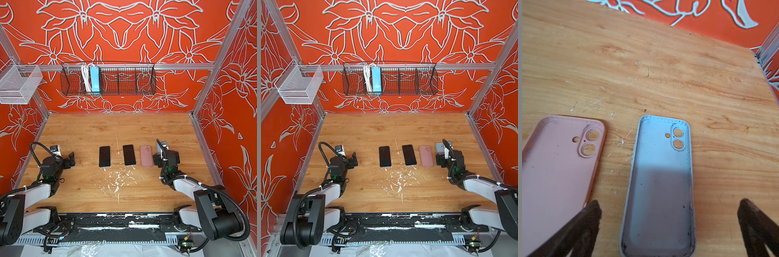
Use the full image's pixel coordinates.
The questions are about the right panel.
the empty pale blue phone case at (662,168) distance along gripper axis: 7 cm
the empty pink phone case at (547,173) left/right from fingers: left 12 cm
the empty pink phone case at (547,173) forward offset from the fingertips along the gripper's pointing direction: 5 cm
